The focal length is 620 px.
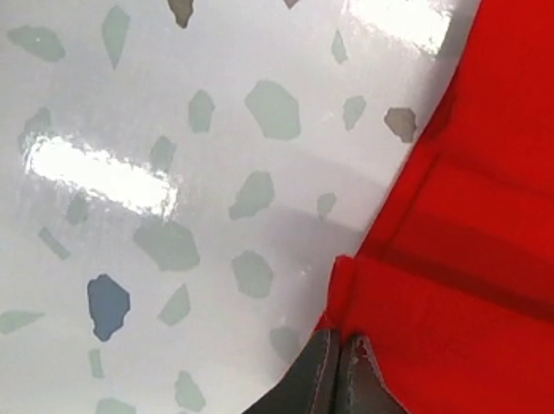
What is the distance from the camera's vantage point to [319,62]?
0.566ft

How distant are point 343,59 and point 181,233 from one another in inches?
2.71

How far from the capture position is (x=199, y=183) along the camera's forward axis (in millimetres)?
183

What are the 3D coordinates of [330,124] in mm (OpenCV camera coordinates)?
(16, -23, 177)

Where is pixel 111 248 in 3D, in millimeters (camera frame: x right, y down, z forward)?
(-47, 12, 190)

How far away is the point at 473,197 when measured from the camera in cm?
17.9

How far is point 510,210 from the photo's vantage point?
17.8cm

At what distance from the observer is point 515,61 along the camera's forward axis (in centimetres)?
16.6

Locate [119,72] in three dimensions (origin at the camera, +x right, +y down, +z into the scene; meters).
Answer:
(-0.041, -0.036, 0.175)

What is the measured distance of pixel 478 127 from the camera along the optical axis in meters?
0.17

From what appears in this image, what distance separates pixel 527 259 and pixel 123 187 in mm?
122

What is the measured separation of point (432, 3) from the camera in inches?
6.56

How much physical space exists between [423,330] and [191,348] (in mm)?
73

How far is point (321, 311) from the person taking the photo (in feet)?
0.64

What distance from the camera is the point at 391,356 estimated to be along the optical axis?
0.19 metres

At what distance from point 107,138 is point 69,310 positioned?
5.5cm

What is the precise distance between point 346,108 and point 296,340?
0.246 ft
